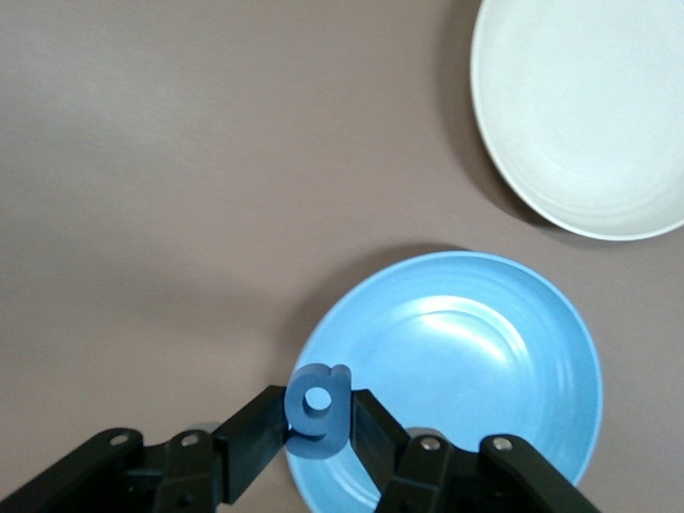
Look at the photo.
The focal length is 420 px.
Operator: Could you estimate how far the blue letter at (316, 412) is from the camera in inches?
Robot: Judging by eye, the blue letter at (316, 412) is 5.8 inches from the camera.
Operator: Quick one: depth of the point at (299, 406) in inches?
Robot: Along the camera's viewing axis, the point at (299, 406) is 5.6 inches out.
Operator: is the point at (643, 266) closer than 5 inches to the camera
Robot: No.
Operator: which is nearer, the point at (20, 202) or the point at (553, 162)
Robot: Of the point at (20, 202) and the point at (553, 162), nearest the camera position is the point at (20, 202).
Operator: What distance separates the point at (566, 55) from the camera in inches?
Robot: The camera is separated from the point at (566, 55) by 10.3 inches.
